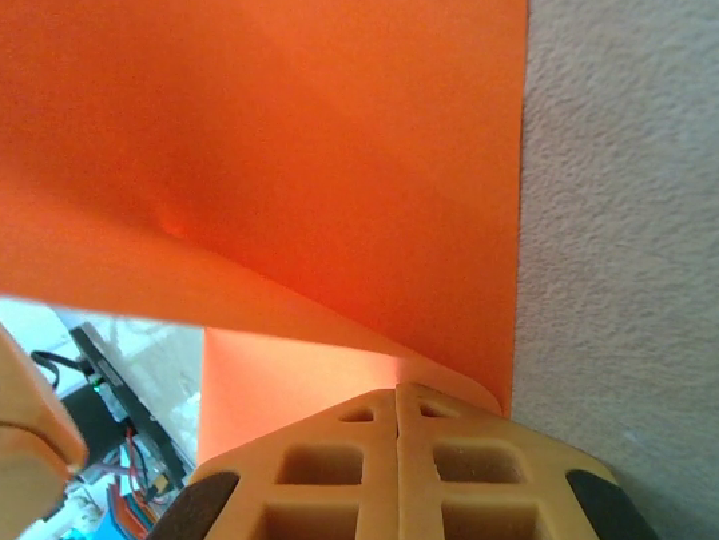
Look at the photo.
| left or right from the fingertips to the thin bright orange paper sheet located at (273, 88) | left |
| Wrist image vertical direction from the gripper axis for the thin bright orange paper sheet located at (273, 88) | up |
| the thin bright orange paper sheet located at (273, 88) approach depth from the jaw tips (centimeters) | 0.7 |
